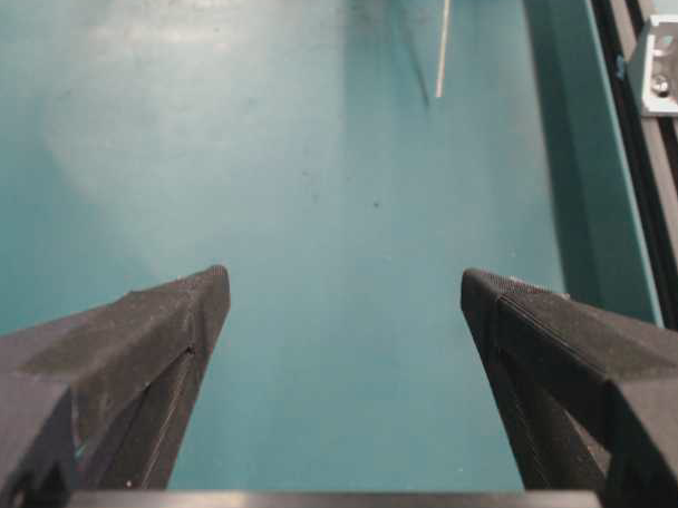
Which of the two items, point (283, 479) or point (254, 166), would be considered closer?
point (283, 479)

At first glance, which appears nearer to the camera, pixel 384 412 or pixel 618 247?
pixel 384 412

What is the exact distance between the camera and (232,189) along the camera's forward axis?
0.304 m

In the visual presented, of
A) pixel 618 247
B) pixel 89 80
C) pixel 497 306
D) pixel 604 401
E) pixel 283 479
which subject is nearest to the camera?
pixel 604 401

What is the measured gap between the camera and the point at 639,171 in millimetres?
276

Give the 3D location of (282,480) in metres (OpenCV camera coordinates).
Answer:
(-0.019, 0.077, 0.240)

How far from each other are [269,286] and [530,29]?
7.57 inches

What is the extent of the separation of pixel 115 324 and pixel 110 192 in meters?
0.197

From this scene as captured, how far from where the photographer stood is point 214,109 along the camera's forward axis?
1.078ft

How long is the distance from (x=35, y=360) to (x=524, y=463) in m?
0.084

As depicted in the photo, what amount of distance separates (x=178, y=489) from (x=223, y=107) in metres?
0.174

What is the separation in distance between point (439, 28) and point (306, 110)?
0.086 m

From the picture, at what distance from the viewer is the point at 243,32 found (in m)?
0.356

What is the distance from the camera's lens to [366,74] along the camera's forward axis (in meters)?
0.340

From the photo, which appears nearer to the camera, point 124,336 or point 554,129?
point 124,336

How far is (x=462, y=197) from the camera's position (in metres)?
0.301

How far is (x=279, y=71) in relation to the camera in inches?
13.44

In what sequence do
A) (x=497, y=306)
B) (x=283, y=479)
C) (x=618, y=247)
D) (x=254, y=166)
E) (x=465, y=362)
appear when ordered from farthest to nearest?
1. (x=254, y=166)
2. (x=618, y=247)
3. (x=465, y=362)
4. (x=283, y=479)
5. (x=497, y=306)

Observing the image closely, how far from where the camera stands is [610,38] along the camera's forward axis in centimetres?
31.7

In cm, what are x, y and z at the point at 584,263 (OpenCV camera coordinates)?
(9.8, 0.4, 28.4)

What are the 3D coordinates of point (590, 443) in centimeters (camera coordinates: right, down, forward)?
(4.5, 3.4, 12.6)

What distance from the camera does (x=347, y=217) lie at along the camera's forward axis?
29.6cm

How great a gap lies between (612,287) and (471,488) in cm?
9.8
